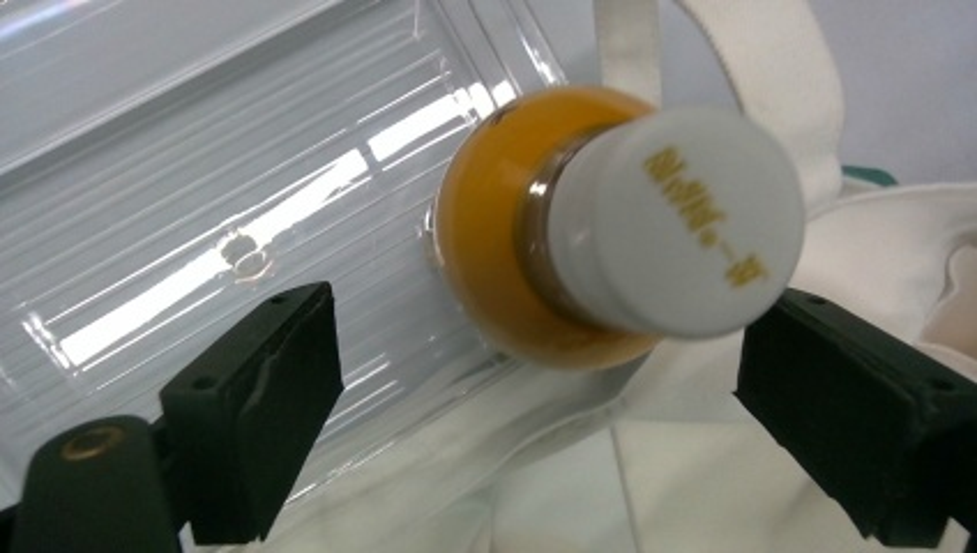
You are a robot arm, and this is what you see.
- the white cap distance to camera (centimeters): 6
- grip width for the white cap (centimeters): 3
